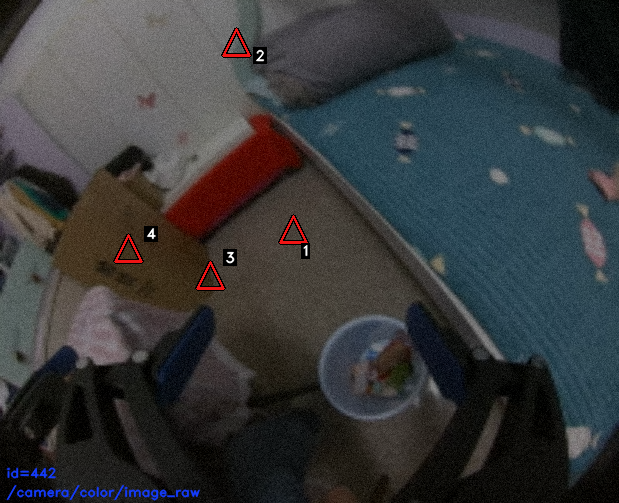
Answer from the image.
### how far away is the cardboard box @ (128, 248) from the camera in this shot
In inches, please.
31.3 in

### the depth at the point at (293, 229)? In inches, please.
45.1 in

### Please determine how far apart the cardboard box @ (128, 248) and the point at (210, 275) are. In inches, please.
20.7 in

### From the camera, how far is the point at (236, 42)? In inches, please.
37.5 in

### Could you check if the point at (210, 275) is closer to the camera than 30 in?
nope

